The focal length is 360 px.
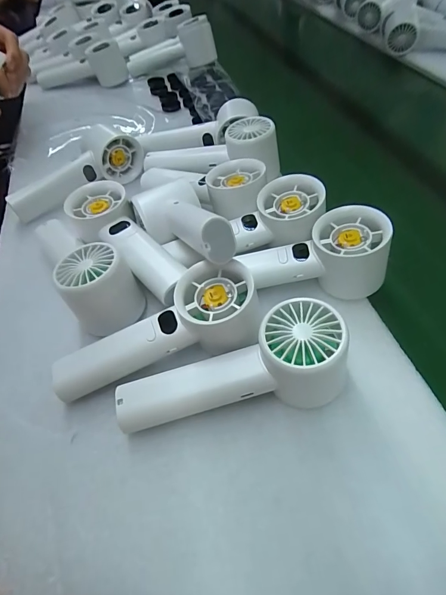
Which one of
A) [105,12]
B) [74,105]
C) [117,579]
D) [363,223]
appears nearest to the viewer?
[117,579]

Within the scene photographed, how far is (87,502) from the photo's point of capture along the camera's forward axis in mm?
227

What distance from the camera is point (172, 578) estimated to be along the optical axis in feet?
0.650

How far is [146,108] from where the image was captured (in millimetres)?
588

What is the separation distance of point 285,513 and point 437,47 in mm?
789

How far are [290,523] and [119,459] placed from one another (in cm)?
11.5

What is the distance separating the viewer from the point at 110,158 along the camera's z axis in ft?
1.412

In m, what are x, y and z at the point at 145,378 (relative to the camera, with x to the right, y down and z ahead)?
(-0.054, 0.057, 0.253)

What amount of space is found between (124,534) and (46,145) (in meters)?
0.499

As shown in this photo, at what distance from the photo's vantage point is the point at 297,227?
0.993 ft

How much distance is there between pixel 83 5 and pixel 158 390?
882 mm

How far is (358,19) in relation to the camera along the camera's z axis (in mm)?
750

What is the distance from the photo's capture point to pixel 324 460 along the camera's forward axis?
22.7 centimetres

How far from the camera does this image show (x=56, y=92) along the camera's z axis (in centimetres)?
64.5

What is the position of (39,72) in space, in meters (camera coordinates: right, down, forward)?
(-0.333, -0.408, 0.659)

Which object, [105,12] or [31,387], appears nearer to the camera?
[31,387]

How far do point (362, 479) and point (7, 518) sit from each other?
0.715 ft

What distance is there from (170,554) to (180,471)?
43 mm

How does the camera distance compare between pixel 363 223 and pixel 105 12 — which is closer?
pixel 363 223

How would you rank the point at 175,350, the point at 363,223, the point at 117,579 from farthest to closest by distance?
the point at 363,223
the point at 175,350
the point at 117,579

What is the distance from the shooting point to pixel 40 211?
1.377 feet

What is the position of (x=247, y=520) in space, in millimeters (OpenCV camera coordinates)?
(14, 130, 213)

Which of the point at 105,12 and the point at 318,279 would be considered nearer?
the point at 318,279
